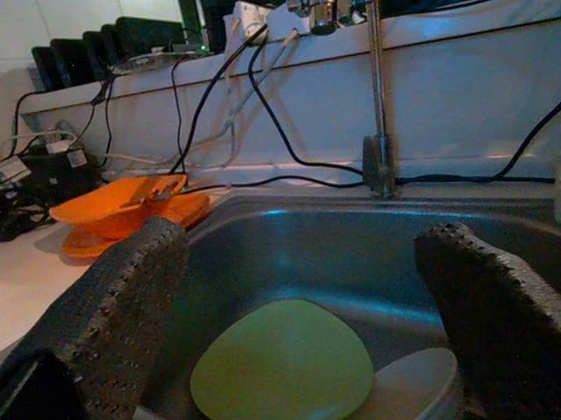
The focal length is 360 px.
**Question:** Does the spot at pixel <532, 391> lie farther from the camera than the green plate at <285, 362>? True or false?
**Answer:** false

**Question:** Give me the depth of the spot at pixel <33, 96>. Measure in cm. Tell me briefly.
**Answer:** In this image, the depth of the spot at pixel <33, 96> is roughly 84.2 centimeters.

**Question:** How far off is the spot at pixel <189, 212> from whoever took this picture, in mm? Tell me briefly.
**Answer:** The camera sees the spot at pixel <189, 212> at a depth of 550 millimeters.

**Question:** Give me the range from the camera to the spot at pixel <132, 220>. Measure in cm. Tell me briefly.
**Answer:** The spot at pixel <132, 220> appears at a camera distance of 49.5 centimeters.

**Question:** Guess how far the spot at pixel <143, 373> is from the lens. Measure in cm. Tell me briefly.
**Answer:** The distance from the camera to the spot at pixel <143, 373> is 7.3 centimeters.

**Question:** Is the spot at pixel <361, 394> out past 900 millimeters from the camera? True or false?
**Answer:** false

